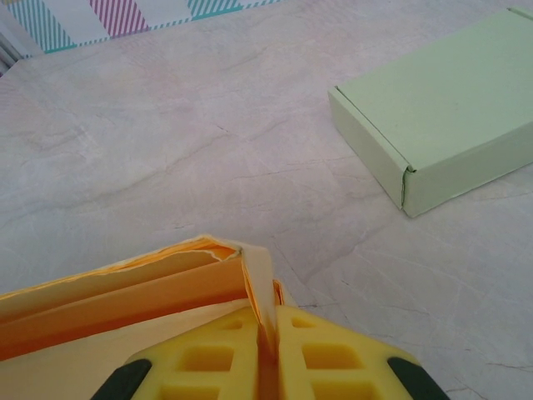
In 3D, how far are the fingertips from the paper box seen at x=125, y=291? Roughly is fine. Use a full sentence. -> The distance from the fingertips to the paper box seen at x=125, y=291 is 5 centimetres.
